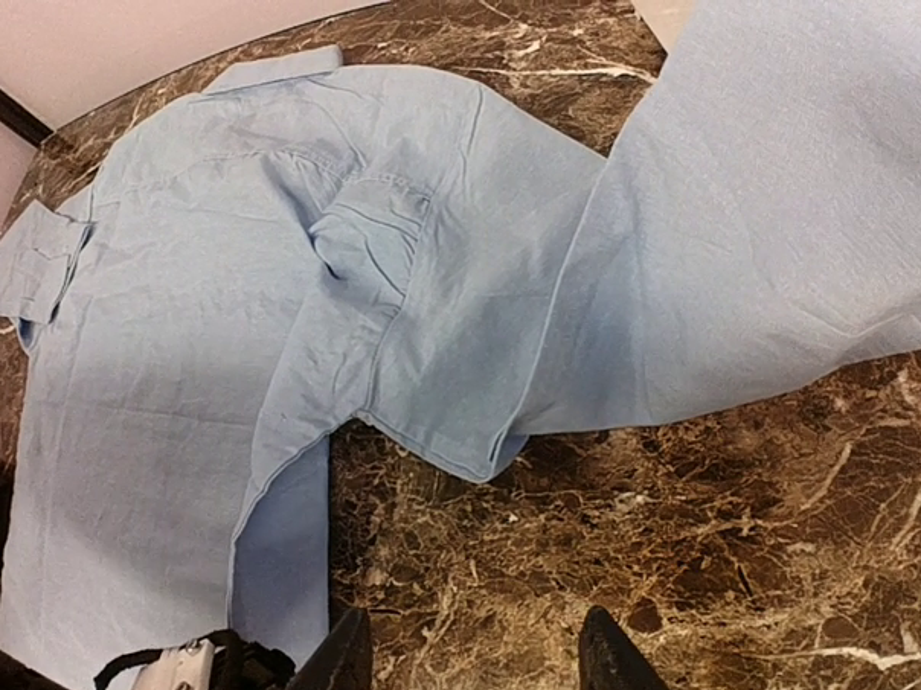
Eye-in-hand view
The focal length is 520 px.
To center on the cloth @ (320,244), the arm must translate left.
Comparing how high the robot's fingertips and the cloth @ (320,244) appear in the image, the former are lower.
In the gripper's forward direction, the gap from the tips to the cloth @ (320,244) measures 23cm.
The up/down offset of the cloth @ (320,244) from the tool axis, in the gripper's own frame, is 3cm up.
